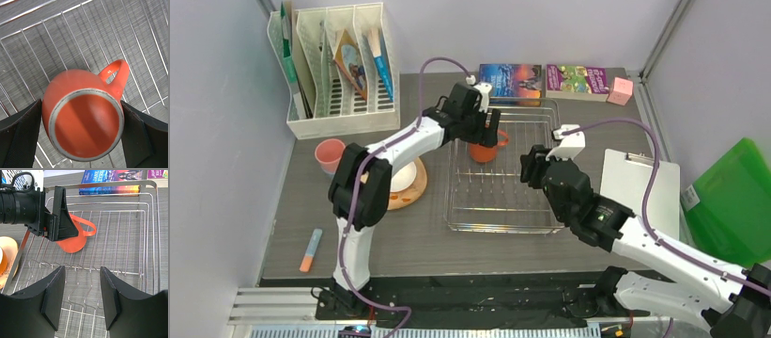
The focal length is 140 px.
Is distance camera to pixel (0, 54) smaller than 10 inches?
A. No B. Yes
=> B. Yes
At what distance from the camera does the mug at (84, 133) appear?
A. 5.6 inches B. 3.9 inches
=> B. 3.9 inches
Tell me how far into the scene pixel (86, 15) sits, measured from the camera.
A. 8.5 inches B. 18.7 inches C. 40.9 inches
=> A. 8.5 inches
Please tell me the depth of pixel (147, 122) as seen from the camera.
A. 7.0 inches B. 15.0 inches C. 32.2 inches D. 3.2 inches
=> D. 3.2 inches
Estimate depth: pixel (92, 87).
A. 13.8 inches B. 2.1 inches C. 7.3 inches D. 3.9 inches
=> D. 3.9 inches
